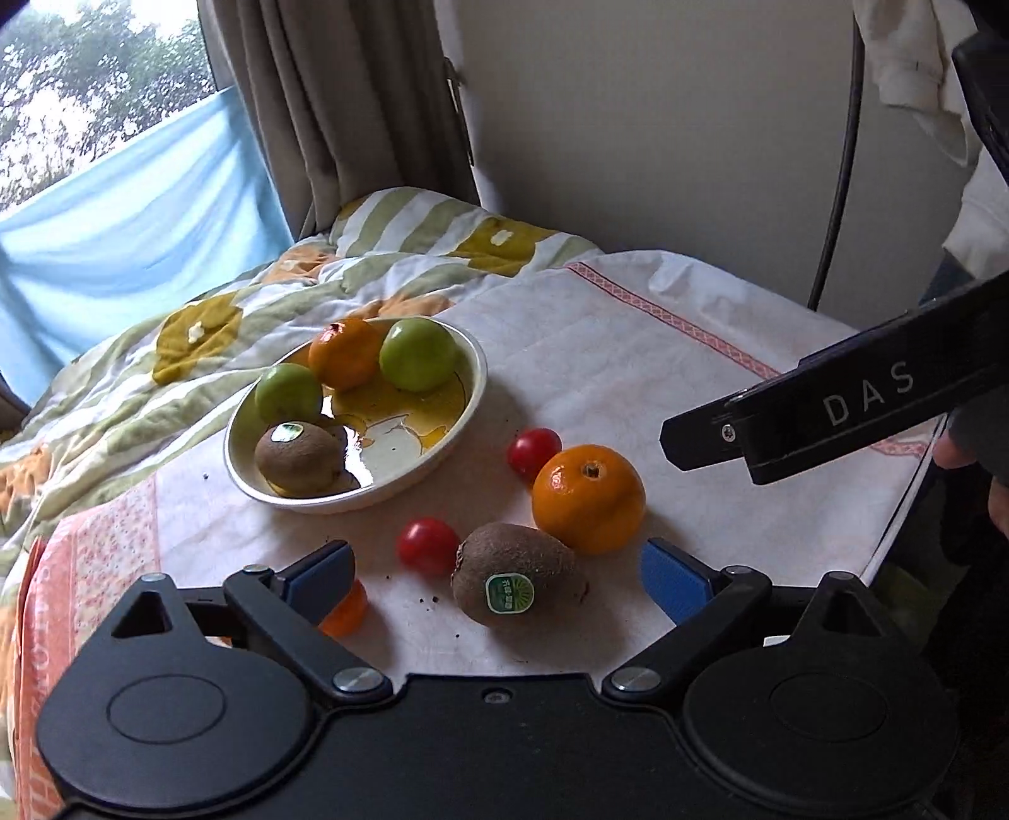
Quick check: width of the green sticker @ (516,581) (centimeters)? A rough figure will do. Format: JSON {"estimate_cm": 2}
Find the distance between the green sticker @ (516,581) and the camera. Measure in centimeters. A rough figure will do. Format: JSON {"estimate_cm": 19}
